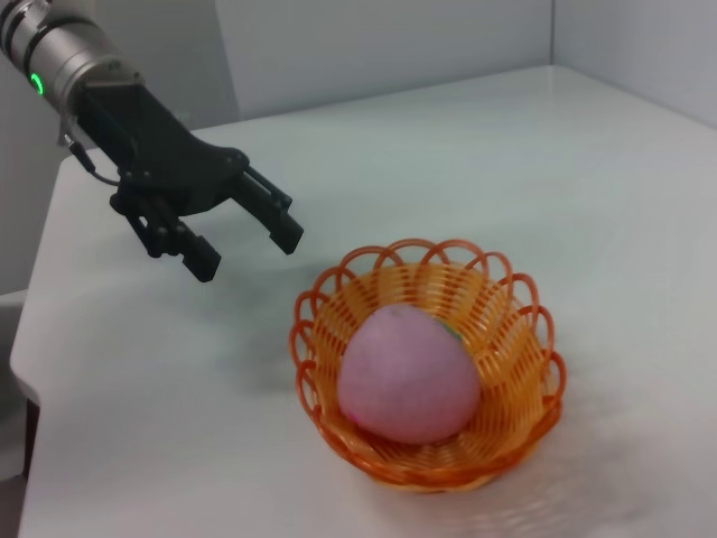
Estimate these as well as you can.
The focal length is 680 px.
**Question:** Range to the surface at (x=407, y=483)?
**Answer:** 25.3 cm

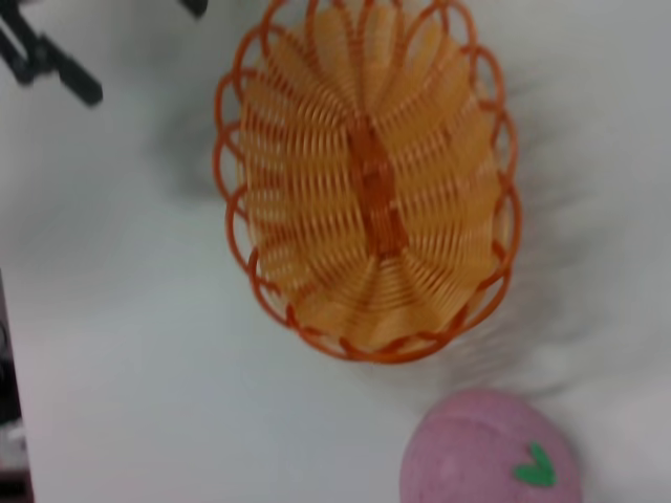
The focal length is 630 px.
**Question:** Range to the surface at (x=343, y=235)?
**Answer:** 27.9 cm

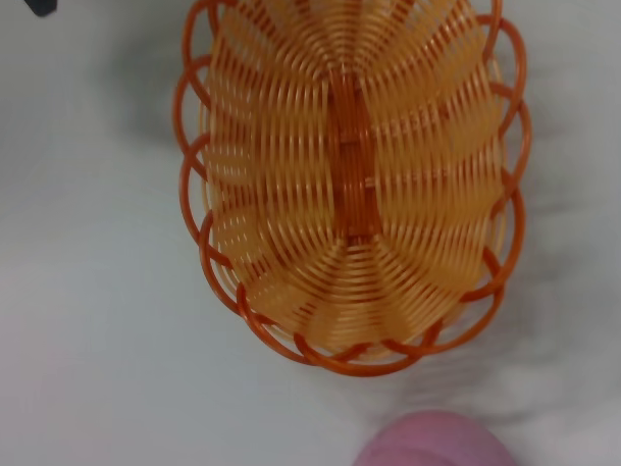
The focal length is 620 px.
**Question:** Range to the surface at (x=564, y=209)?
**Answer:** 23.9 cm

